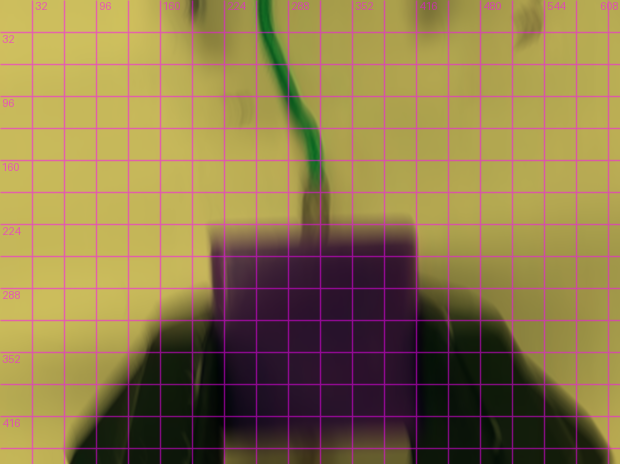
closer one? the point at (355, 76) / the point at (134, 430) the point at (134, 430)
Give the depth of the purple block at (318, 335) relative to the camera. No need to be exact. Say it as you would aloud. eight centimetres
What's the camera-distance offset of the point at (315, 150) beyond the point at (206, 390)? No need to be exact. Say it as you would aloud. four centimetres
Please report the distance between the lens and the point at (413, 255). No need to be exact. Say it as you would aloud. eight centimetres
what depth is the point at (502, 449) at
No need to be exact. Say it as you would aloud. six centimetres
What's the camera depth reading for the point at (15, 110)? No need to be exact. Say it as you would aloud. eleven centimetres
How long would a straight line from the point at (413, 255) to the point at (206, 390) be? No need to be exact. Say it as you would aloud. three centimetres
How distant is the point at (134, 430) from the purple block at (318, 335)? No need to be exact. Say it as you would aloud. three centimetres
